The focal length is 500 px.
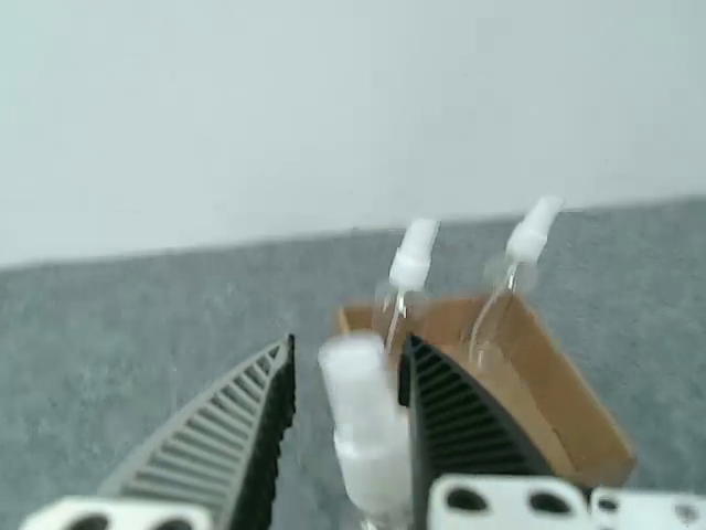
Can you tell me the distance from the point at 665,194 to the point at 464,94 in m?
0.34

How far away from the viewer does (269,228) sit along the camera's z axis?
0.51 metres

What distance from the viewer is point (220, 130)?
1.450 ft

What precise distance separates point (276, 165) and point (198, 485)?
42.2cm

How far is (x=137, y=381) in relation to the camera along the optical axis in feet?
1.21

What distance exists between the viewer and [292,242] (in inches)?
20.03

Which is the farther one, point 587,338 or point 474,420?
point 587,338

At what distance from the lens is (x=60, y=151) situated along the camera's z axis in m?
0.41

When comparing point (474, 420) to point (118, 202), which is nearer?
point (474, 420)

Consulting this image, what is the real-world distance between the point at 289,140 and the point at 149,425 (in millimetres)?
271

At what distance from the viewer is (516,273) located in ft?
1.21

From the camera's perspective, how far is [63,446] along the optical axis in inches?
12.91

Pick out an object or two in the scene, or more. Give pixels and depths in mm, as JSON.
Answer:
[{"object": "box", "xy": [519, 366], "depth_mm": 390}]

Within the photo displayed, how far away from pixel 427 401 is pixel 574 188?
57.4 cm

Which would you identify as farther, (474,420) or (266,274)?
(266,274)

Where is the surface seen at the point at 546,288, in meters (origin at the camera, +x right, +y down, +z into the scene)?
(0.189, 0.017, 0.486)

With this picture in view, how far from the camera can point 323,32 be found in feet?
1.37

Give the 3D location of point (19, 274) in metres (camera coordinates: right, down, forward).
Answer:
(-0.297, 0.003, 0.445)
